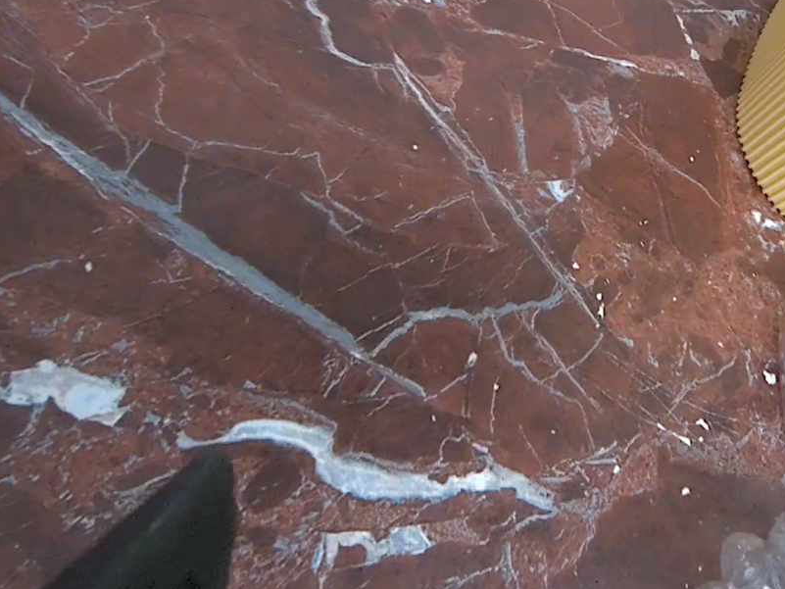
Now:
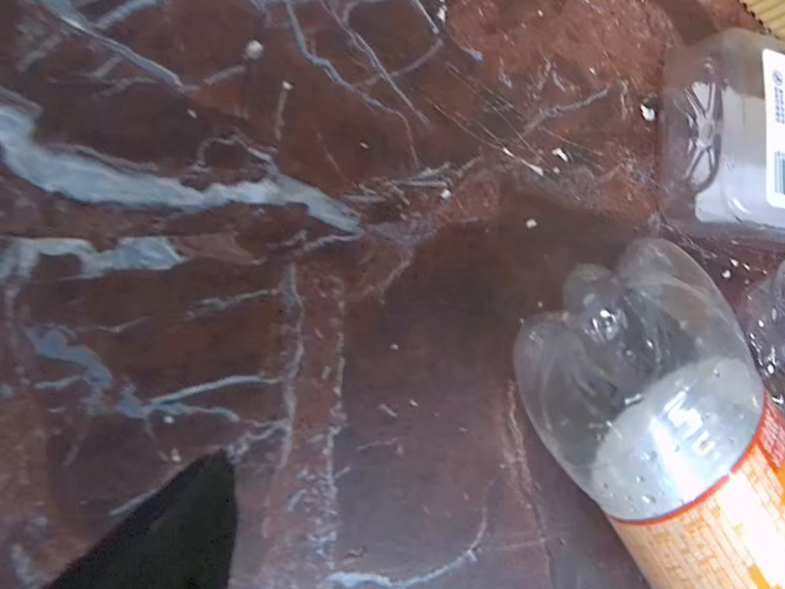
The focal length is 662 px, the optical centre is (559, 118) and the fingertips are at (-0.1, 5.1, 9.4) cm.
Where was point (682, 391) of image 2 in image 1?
out of view
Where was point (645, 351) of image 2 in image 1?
out of view
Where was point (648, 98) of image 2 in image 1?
[768, 364]
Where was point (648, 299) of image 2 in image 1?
out of view
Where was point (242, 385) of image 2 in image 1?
out of view
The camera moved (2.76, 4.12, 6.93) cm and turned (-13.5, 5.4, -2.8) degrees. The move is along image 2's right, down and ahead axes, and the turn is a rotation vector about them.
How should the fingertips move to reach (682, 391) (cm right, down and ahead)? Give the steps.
In image 1: out of view, so can't triangulate
Depth ≈ 16.5 cm
Right of the camera ≈ 3.1 cm
Down from the camera ≈ 6.4 cm
Offset = (right, down, depth) - fingertips = (3.1, 6.4, 16.5) - (-0.1, 5.1, 9.4) = (3.2, 1.3, 7.1) cm
Between the fingers? no
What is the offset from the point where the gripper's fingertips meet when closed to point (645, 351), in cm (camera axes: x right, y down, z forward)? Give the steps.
In image 1: out of view, so can't triangulate
Depth ≈ 16.7 cm
Right of the camera ≈ 2.2 cm
Down from the camera ≈ 5.5 cm
Offset = (right, down, depth) - fingertips = (2.2, 5.5, 16.7) - (-0.1, 5.1, 9.4) = (2.3, 0.4, 7.3) cm
Between the fingers? no
